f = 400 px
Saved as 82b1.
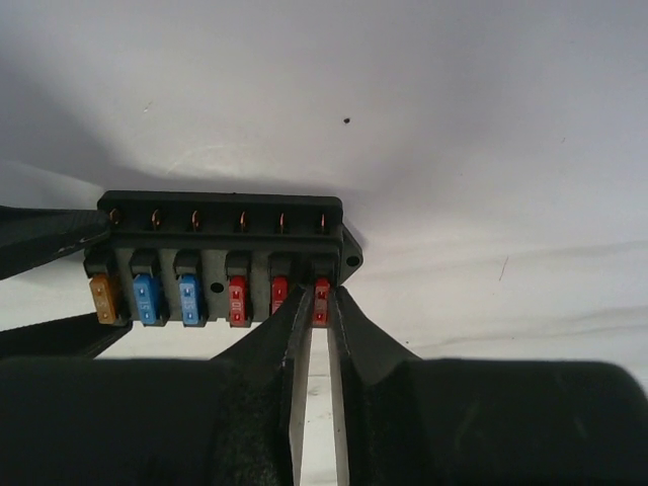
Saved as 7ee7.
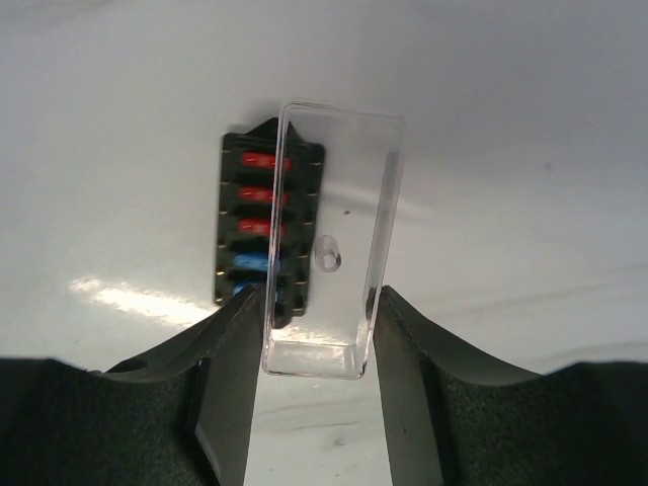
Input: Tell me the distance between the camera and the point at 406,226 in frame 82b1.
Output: 169 millimetres
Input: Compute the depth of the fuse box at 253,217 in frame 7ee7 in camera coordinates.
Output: 182 millimetres
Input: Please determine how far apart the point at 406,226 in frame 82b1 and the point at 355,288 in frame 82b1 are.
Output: 38 millimetres
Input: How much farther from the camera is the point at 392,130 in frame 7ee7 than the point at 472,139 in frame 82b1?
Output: 53 millimetres
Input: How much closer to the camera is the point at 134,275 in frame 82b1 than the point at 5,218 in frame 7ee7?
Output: 75 millimetres
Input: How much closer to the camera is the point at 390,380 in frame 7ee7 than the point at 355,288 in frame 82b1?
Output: 72 millimetres
